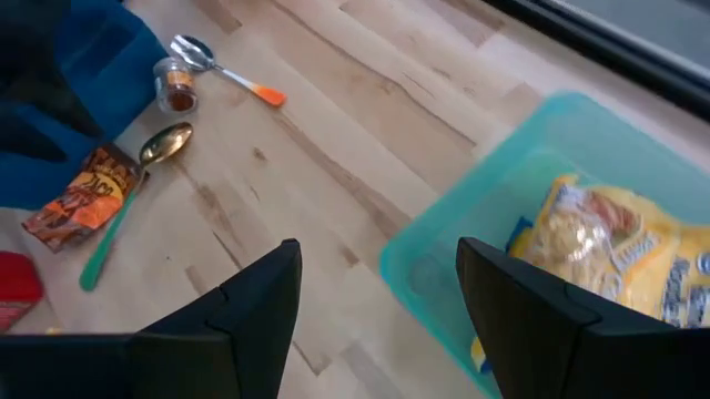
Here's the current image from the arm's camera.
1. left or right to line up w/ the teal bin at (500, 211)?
Right
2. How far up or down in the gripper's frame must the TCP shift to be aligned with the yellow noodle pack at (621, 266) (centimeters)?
Down: 5.0 centimeters
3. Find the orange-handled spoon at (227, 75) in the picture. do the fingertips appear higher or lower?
Lower
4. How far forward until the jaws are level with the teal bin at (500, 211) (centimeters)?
Approximately 17.4 centimeters
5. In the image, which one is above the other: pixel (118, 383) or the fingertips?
The fingertips
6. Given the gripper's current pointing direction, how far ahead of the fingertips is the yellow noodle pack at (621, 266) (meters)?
Approximately 0.077 meters
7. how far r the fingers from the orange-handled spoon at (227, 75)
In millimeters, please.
Approximately 378 millimeters
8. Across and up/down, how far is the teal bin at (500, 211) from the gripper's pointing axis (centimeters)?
Right: 10.9 centimeters and down: 5.7 centimeters
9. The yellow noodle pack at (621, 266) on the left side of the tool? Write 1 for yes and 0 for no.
0
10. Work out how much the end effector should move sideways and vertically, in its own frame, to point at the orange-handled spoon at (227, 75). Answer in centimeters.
Left: 15.5 centimeters and up: 4.2 centimeters
